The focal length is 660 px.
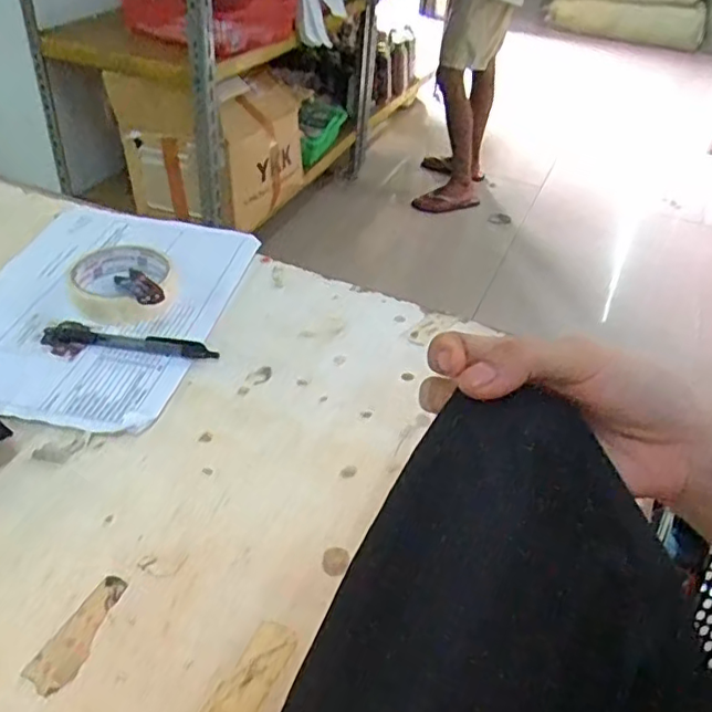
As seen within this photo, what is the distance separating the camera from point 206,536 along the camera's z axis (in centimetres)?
40.4

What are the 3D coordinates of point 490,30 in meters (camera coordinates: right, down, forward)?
(0.391, -0.947, 1.931)

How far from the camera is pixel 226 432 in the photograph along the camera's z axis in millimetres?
468

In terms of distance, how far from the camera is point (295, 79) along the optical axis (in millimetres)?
1766

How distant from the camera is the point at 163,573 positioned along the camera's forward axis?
38.7cm

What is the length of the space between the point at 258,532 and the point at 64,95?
62.11 inches

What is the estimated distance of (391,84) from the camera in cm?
274.8

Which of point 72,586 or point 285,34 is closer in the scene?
point 72,586

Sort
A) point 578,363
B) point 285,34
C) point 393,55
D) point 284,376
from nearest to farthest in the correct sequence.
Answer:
point 578,363 < point 284,376 < point 285,34 < point 393,55

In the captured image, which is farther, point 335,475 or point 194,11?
point 194,11

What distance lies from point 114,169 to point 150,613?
1.605 m

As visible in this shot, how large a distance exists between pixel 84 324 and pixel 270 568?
27.9 cm

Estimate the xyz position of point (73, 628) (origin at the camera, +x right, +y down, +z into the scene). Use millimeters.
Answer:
(-152, 147, 357)

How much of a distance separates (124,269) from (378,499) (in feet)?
1.072

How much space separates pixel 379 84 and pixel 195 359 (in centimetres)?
216.4

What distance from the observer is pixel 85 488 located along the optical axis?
0.426m

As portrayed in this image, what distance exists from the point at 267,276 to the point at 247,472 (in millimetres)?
229

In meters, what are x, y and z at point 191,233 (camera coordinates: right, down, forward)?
(-0.163, -0.121, 0.657)

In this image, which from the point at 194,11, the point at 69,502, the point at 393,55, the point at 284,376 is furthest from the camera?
the point at 393,55

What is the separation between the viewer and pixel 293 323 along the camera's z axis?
0.563 meters

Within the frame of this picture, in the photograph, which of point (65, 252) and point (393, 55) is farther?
point (393, 55)

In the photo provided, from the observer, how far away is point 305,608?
0.378 metres

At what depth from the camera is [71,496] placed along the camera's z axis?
16.53 inches
